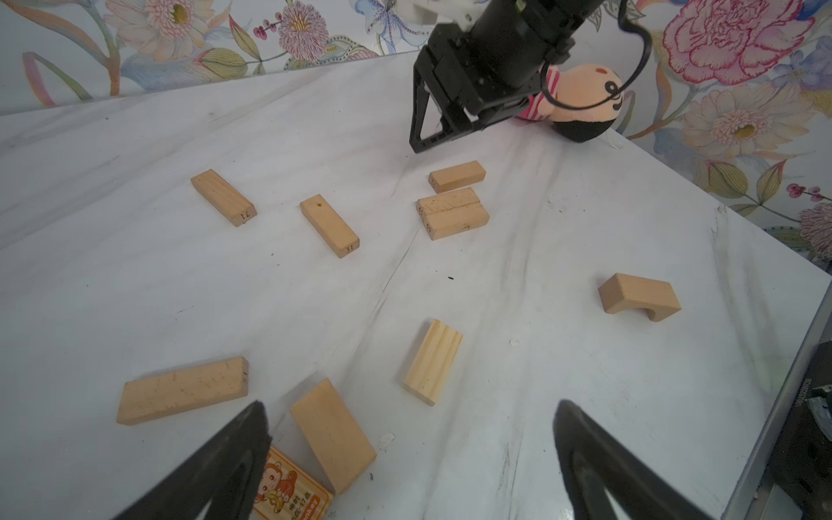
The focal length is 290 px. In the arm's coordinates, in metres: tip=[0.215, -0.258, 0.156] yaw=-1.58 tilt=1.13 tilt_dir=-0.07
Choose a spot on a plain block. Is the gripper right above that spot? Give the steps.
Plain block: pixel (180, 391)
Where the gripper would land: (381, 461)
Offset right in the image ~ -0.144 m
Offset up in the image ~ 0.038 m
Image right, in the arm's axes = (cos(yaw), sin(yaw)) = (cos(-1.58), sin(-1.58)) = (-0.009, -1.000)
Image up, in the arm's axes = (-sin(yaw), cos(yaw)) = (1.000, -0.009)
Move = offset right * image right + offset up * image up = -0.144 * (-0.009, -1.000) + 0.038 * (1.000, -0.009) = (0.039, 0.144) m
New position = tip + move = (0.215, -0.258) + (0.039, 0.144) = (0.254, -0.114) m
Length of the move = sqrt(0.039**2 + 0.144**2) = 0.149 m
Lined up (within 0.02 m)? 0.149 >= 0.02, so no
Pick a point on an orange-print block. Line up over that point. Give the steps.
Orange-print block: pixel (293, 497)
Where the gripper would land: (381, 461)
Offset right in the image ~ -0.054 m
Offset up in the image ~ -0.018 m
Image right, in the arm's axes = (cos(yaw), sin(yaw)) = (cos(-1.58), sin(-1.58)) = (-0.009, -1.000)
Image up, in the arm's axes = (-sin(yaw), cos(yaw)) = (1.000, -0.009)
Move = offset right * image right + offset up * image up = -0.054 * (-0.009, -1.000) + (-0.018) * (1.000, -0.009) = (-0.018, 0.054) m
New position = tip + move = (0.215, -0.258) + (-0.018, 0.054) = (0.197, -0.204) m
Length of the move = sqrt((-0.018)**2 + 0.054**2) = 0.057 m
Lined up before moving (within 0.02 m)? 0.057 >= 0.02, so no
